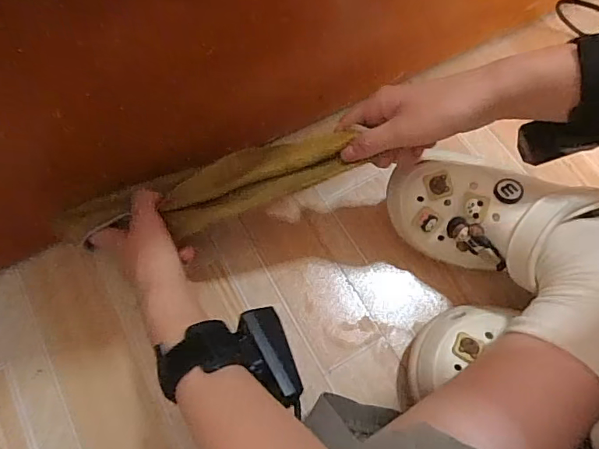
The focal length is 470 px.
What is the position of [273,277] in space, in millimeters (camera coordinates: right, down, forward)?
(-25, 50, 450)

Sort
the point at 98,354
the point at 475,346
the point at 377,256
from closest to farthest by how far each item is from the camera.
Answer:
the point at 475,346
the point at 98,354
the point at 377,256

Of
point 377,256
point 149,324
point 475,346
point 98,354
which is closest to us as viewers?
point 149,324

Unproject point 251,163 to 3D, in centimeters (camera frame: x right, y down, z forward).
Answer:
(-4.0, -5.0, 39.0)

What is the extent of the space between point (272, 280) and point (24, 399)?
0.231 m

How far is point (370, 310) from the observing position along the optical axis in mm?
441

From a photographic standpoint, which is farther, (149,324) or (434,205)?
(434,205)

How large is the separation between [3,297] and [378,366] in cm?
34.3

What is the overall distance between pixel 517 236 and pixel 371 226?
14.5 cm

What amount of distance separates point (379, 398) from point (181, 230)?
22.1 cm

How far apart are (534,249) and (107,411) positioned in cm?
37.2

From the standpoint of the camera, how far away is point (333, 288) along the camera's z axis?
44.8 centimetres

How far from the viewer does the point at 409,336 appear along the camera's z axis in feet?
1.422

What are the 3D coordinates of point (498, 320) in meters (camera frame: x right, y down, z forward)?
(0.165, 0.079, 0.395)

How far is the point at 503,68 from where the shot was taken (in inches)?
12.64

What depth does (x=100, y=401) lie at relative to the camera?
1.327ft

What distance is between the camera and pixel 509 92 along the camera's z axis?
1.041ft

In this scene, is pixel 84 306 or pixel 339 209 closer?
pixel 84 306

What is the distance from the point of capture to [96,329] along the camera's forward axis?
1.401 ft

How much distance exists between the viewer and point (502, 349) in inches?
12.63

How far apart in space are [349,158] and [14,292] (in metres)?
0.325

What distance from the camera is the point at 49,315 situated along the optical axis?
1.404ft
